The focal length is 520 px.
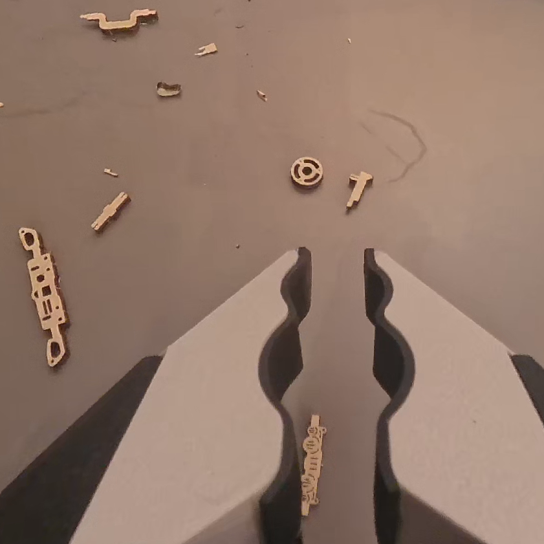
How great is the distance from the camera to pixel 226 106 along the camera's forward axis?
23.1 cm

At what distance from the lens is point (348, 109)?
8.79 inches

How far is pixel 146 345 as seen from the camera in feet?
0.650

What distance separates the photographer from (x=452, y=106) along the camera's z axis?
21.8 centimetres

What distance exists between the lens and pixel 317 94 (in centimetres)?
22.8

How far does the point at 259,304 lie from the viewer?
0.109 metres

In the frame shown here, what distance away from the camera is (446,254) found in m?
0.196
